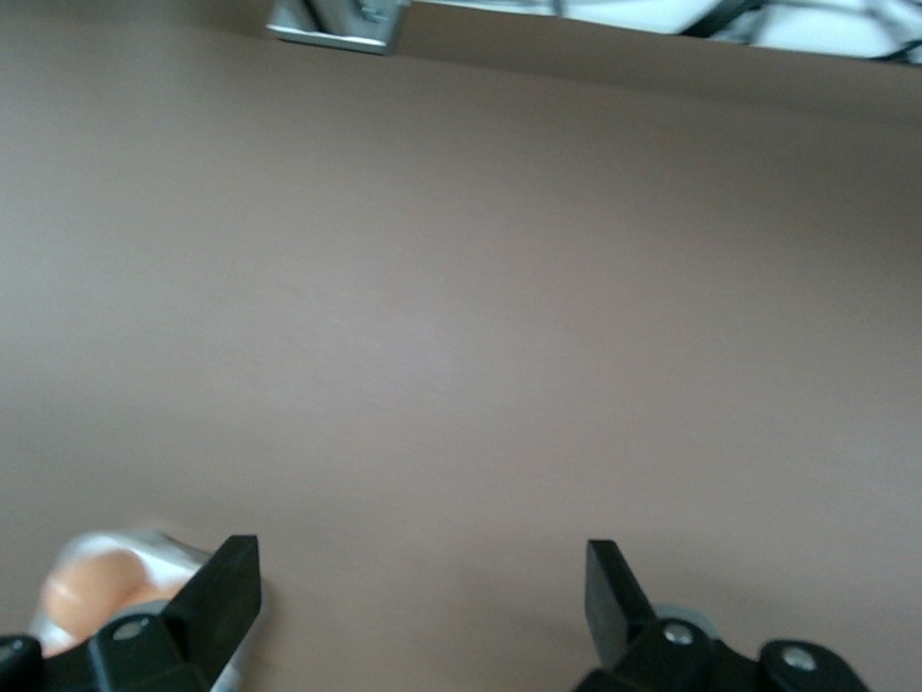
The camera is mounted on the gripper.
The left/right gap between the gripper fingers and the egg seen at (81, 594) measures 0.177 m to the left.
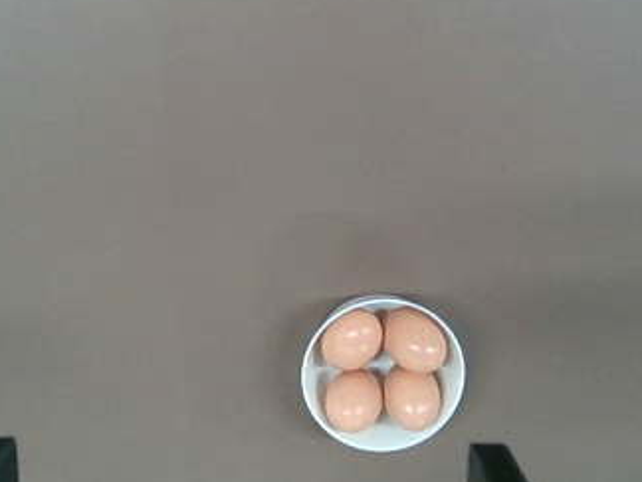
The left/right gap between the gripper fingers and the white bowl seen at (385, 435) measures 0.077 m to the right.
